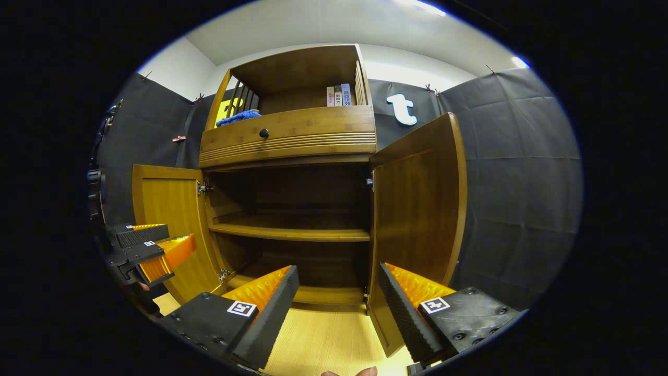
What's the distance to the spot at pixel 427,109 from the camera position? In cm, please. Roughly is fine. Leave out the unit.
98
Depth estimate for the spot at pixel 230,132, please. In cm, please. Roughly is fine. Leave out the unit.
41
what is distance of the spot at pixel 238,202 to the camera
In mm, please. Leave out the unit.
670
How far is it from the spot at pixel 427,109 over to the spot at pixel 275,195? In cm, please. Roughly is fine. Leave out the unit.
125
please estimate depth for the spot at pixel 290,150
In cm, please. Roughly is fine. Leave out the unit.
40
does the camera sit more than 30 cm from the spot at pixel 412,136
No.
